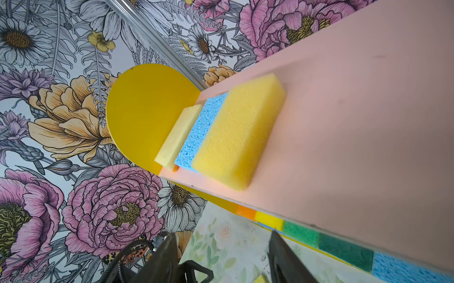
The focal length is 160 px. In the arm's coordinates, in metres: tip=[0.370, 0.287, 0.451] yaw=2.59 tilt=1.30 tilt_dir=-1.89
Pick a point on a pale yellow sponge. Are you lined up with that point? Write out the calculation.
Pale yellow sponge: at (229, 153)
Spot straight below the gripper: (252, 251)
Error right in the picture ≈ 0.002 m
Error up in the picture ≈ 0.068 m
Picture right, in the arm's axes = (cos(yaw), sin(yaw)) = (cos(2.59), sin(2.59)) = (-0.852, 0.524)
Picture up, in the arm's axes = (-sin(yaw), cos(yaw)) = (-0.524, -0.852)
Move = error right · picture right + error up · picture up = 0.002 · (-0.852, 0.524) + 0.068 · (-0.524, -0.852) = (-0.037, -0.057) m
Goal = tip + move = (0.370, 0.287) + (-0.037, -0.057) = (0.333, 0.230) m
Distance to move = √((-0.037)² + (-0.057)²) = 0.068 m
Lined up (within 0.02 m)? 0.068 ≥ 0.02, so no
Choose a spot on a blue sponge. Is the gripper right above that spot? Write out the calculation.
Blue sponge: at (204, 122)
Spot straight below the gripper: (252, 251)
Error right in the picture ≈ -0.051 m
Error up in the picture ≈ 0.168 m
Picture right, in the arm's axes = (cos(yaw), sin(yaw)) = (cos(2.59), sin(2.59)) = (-0.852, 0.524)
Picture up, in the arm's axes = (-sin(yaw), cos(yaw)) = (-0.524, -0.852)
Move = error right · picture right + error up · picture up = -0.051 · (-0.852, 0.524) + 0.168 · (-0.524, -0.852) = (-0.045, -0.170) m
Goal = tip + move = (0.370, 0.287) + (-0.045, -0.170) = (0.325, 0.117) m
Distance to move = √((-0.045)² + (-0.170)²) = 0.176 m
Lined up (within 0.02 m)? 0.176 ≥ 0.02, so no
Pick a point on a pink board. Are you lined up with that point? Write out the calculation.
Pink board: at (355, 171)
Spot straight below the gripper: (252, 251)
Error right in the picture ≈ 0.078 m
Error up in the picture ≈ 0.028 m
Picture right, in the arm's axes = (cos(yaw), sin(yaw)) = (cos(2.59), sin(2.59)) = (-0.852, 0.524)
Picture up, in the arm's axes = (-sin(yaw), cos(yaw)) = (-0.524, -0.852)
Move = error right · picture right + error up · picture up = 0.078 · (-0.852, 0.524) + 0.028 · (-0.524, -0.852) = (-0.081, 0.017) m
Goal = tip + move = (0.370, 0.287) + (-0.081, 0.017) = (0.289, 0.304) m
Distance to move = √((-0.081)² + 0.017²) = 0.083 m
Lined up (within 0.02 m)? 0.083 ≥ 0.02, so no
